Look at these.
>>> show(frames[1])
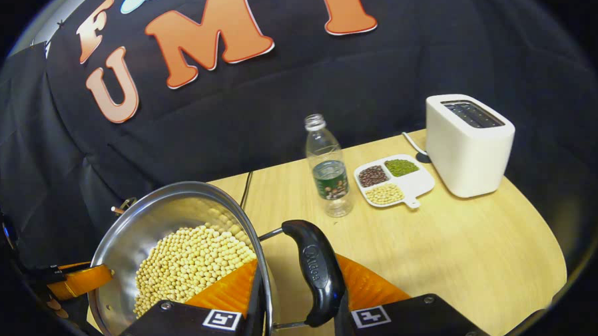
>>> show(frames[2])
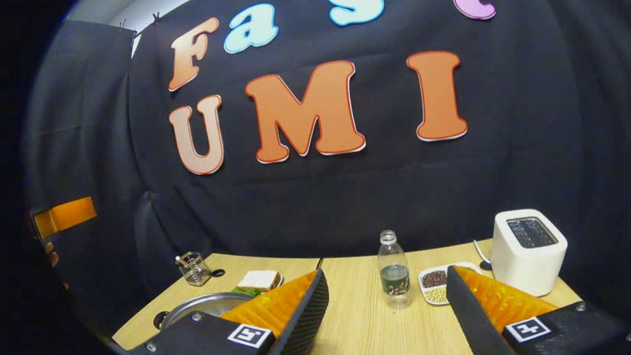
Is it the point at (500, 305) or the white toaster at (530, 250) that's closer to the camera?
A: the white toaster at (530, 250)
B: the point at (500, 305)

B

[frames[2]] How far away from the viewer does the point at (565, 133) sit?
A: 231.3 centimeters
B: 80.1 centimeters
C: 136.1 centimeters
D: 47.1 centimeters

D

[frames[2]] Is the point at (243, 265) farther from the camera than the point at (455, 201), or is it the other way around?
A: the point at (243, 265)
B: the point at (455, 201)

A

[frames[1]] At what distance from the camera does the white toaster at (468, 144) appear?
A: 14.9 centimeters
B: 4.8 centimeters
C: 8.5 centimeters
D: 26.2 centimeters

D

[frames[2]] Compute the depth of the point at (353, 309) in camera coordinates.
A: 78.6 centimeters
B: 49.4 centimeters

B

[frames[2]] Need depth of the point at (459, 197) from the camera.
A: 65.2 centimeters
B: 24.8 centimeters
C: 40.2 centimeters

A

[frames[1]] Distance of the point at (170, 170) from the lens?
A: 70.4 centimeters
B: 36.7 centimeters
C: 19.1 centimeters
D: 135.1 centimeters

A

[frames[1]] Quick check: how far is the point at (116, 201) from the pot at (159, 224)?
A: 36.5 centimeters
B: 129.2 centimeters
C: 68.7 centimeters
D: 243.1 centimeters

C

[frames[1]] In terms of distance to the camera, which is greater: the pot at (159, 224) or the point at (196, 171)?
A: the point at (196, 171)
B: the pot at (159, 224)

A

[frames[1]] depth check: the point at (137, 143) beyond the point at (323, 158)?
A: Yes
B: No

A

